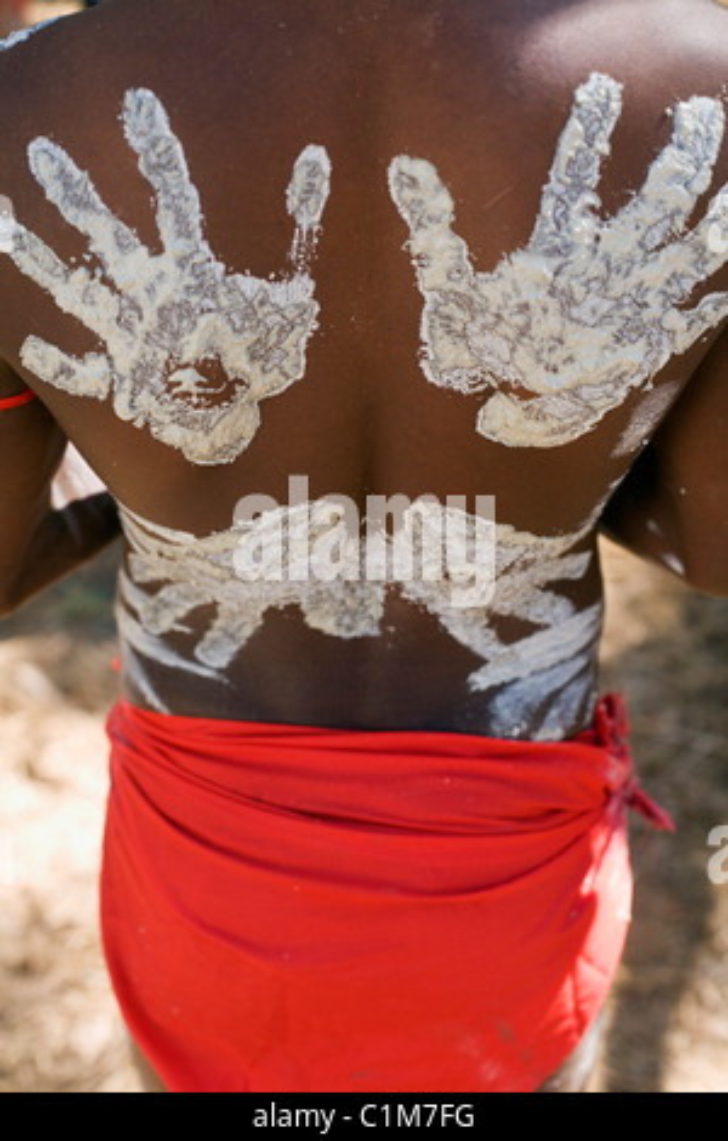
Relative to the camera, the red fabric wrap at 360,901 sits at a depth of 0.96 m.
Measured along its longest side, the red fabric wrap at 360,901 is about 0.26 m.
